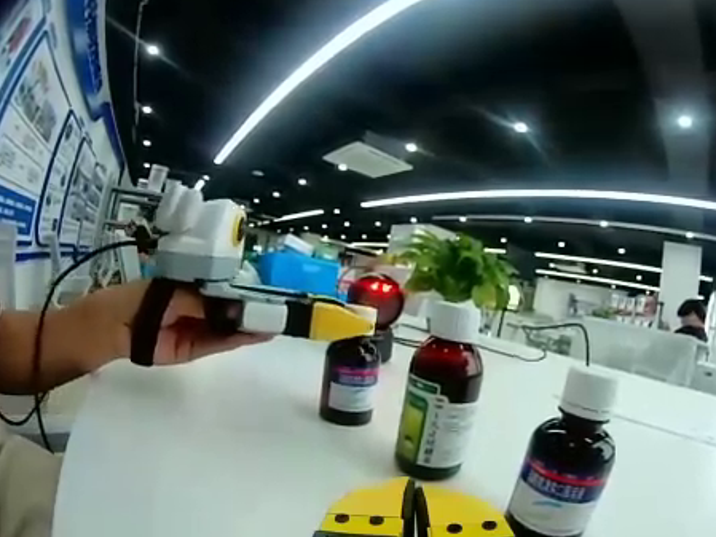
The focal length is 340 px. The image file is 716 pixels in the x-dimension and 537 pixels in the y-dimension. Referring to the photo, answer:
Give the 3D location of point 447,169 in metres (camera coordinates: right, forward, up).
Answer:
(1.156, 4.350, 1.375)

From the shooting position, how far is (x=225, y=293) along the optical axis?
238 mm

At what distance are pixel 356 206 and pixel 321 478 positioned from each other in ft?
18.249

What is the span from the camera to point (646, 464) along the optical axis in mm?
187

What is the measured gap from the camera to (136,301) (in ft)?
0.753

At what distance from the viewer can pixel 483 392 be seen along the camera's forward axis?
41.1 centimetres

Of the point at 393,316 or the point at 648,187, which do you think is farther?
the point at 648,187

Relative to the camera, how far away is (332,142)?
4.450 meters

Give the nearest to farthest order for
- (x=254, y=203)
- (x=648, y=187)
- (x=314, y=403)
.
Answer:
(x=314, y=403), (x=648, y=187), (x=254, y=203)

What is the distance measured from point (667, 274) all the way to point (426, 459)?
17.635 ft

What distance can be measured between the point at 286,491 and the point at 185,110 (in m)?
5.026

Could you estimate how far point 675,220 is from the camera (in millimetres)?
3060

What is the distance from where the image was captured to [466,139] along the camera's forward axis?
3557 mm

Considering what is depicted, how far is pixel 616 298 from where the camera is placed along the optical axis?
12.870 ft

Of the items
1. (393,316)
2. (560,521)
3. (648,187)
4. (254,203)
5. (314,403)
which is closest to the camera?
(560,521)

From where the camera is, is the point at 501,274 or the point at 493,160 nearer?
the point at 501,274

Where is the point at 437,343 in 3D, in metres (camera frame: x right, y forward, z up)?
(0.049, 0.201, -0.046)

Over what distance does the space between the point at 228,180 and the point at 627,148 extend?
20.334 feet

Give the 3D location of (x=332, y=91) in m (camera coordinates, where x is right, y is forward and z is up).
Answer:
(-0.357, 3.308, 1.925)

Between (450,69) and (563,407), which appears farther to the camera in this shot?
(450,69)

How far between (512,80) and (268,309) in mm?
3053

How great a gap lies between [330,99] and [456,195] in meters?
2.277

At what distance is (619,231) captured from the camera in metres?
3.928
